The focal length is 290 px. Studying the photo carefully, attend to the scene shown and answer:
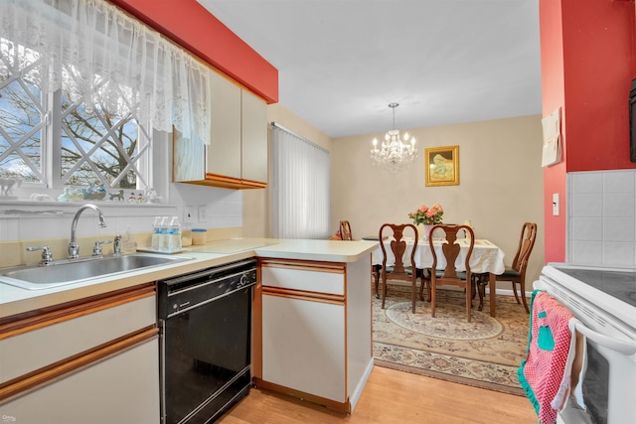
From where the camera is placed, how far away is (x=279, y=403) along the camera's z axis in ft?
5.39

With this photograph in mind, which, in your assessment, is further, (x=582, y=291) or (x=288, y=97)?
(x=288, y=97)

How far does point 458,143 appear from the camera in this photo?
4.18 m

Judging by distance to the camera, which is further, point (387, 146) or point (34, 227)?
point (387, 146)

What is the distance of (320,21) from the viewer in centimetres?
200

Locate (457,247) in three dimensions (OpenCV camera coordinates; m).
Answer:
(1.40, 0.36, 2.87)

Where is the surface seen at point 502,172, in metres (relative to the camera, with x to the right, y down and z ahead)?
(2.56, -0.55, 3.96)

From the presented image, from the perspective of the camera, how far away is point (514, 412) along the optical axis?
156cm

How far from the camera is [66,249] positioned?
1.39 metres

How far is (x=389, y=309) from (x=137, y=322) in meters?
2.70

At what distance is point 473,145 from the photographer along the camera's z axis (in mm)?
4098

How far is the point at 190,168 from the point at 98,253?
2.45 feet

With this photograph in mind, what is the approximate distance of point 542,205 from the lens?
3.80 m

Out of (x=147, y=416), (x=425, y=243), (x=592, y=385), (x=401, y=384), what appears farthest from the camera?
(x=425, y=243)

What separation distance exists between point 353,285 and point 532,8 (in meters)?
2.14

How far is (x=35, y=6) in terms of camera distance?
1.12 metres

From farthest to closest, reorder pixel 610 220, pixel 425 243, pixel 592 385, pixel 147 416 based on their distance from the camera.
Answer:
pixel 425 243, pixel 610 220, pixel 147 416, pixel 592 385

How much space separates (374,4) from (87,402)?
7.97ft

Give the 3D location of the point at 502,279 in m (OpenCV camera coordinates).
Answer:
(2.01, 0.74, 3.11)

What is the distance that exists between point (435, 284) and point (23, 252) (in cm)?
308

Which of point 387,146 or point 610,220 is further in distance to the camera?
point 387,146

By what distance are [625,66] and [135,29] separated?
2.47m

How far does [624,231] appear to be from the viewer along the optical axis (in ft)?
4.50
